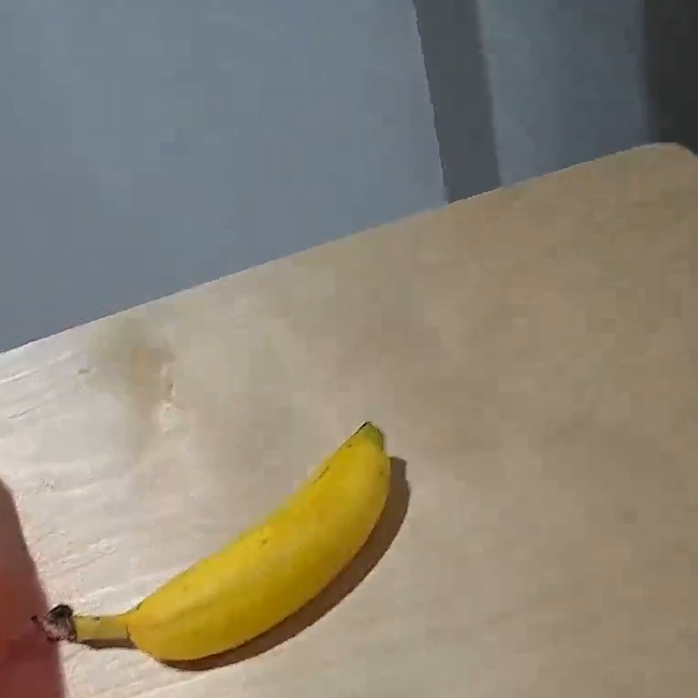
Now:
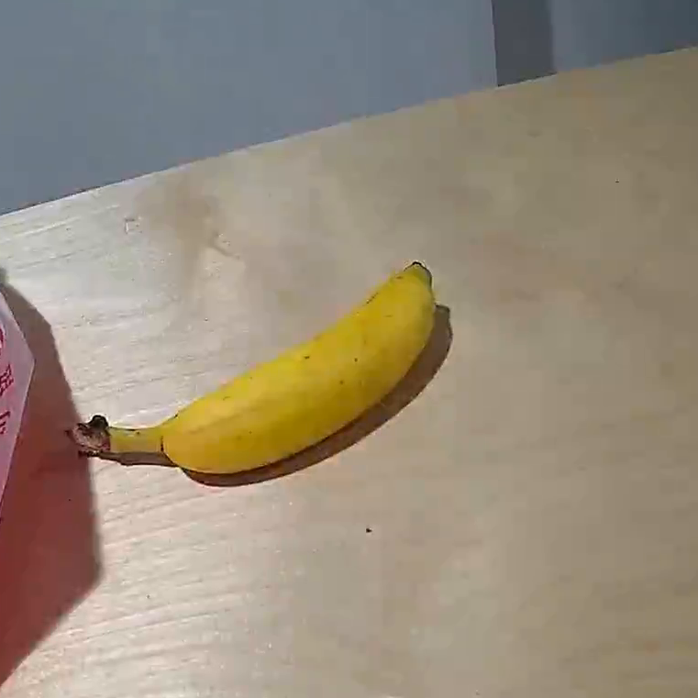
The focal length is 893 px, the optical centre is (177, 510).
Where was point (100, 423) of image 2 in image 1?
[65, 611]
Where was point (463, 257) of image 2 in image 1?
[416, 405]
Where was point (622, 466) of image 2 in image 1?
[589, 632]
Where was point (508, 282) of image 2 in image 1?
[462, 429]
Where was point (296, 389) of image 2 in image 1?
[257, 574]
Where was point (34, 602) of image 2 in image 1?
out of view
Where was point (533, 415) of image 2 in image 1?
[496, 578]
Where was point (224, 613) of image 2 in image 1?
out of view
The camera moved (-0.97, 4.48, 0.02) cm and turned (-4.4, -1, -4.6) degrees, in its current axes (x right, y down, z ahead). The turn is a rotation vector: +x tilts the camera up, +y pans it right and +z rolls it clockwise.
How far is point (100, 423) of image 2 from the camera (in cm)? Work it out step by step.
Same point in image 1: (65, 611)
Lens distortion: small
With the camera's turn undone = (65, 611) rotated by (4.4, 1, 4.6) degrees = (76, 533)
Parallax in y = 533 − 423 = 110 px
Pixels from centre = 533 − 510 = 23 px
Depth = (focal length × move down − pixels from centre × move ahead) ÷ parallax = (893 × 4.48 − 23 × 0.02) ÷ 110 = (4000.64 − 0.46) ÷ 110 = 4000.18 ÷ 110 = 36.4 cm
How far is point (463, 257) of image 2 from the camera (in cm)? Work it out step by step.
Same point in image 1: (416, 405)
Lens distortion: small
With the camera's turn undone = (416, 405) rotated by (4.4, 1, 4.6) degrees = (446, 355)
Parallax in y = 355 − 257 = 98 px
Pixels from centre = 355 − 510 = -155 px
Depth = (focal length × move down − pixels from centre × move ahead) ÷ parallax = (893 × 4.48 − (-155) × 0.02) ÷ 98 = (4000.64 − (-3.1)) ÷ 98 = 4003.74 ÷ 98 = 40.9 cm
